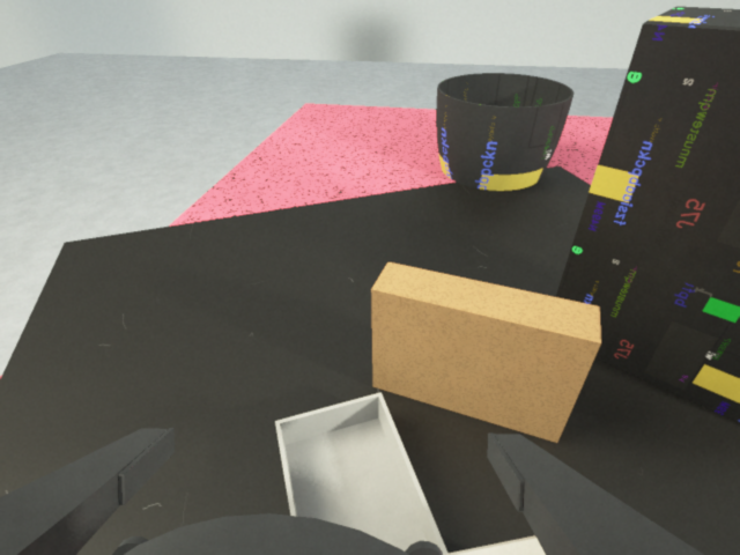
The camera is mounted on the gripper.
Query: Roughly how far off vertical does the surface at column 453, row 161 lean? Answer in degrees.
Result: 12
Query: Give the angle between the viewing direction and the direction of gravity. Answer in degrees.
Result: 53
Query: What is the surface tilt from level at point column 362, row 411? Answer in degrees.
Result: 90
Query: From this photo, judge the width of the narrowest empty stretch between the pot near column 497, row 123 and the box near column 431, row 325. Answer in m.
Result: 0.199
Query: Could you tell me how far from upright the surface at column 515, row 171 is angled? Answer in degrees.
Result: 12
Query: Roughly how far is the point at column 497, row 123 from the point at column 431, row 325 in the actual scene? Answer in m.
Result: 0.219
